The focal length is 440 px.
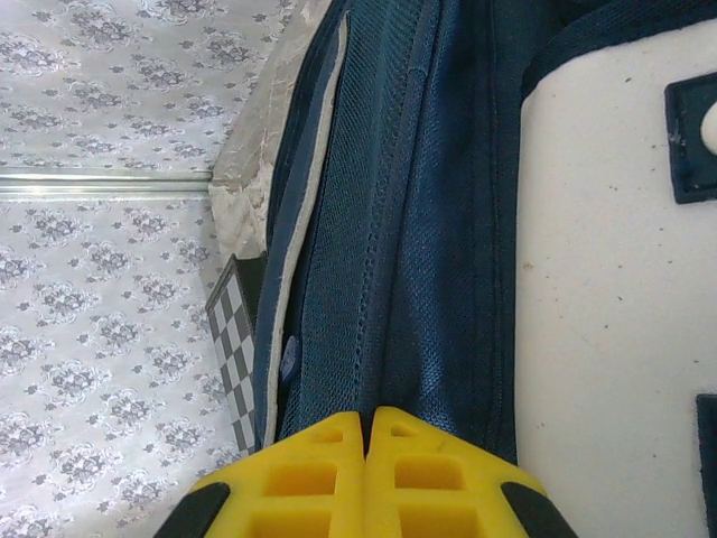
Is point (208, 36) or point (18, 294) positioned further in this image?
point (18, 294)

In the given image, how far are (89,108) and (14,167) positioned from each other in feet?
0.597

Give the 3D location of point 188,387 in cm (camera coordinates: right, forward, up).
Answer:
(-26.8, 68.3, -18.4)

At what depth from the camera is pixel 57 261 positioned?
2.095 ft

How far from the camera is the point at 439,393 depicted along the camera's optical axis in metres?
0.100

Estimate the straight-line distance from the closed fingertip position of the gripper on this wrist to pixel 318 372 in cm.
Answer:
1.9

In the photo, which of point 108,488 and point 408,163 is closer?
point 408,163

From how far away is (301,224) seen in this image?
0.116 meters

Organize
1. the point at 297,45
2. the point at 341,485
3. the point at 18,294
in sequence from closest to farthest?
the point at 341,485, the point at 297,45, the point at 18,294

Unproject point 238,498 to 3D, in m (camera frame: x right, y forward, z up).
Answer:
(-0.017, 0.060, -0.032)

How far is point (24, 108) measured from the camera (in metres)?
0.517

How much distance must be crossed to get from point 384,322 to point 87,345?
674mm

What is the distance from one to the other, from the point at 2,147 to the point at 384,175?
0.691 m

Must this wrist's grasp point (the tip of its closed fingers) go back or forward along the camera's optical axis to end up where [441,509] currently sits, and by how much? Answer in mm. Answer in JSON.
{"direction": "back", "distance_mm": 35}

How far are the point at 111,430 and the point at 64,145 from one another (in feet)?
1.334

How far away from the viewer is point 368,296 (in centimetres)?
9.7

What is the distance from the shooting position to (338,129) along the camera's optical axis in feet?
0.365

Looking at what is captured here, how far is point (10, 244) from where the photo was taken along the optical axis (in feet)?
2.015

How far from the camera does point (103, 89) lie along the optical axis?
1.697 ft

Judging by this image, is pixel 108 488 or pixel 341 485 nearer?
pixel 341 485

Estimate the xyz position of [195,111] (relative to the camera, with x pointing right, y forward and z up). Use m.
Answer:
(-0.227, 0.601, 0.218)

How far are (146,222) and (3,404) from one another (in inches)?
12.50

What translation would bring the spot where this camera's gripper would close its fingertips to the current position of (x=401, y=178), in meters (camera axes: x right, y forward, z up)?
(0.008, 0.001, 0.055)

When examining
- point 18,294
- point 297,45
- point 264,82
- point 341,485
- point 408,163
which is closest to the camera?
point 341,485

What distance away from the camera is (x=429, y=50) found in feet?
0.305

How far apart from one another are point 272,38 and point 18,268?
47.7 cm

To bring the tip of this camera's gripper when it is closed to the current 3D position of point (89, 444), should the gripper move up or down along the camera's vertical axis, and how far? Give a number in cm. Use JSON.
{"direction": "down", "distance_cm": 20.5}
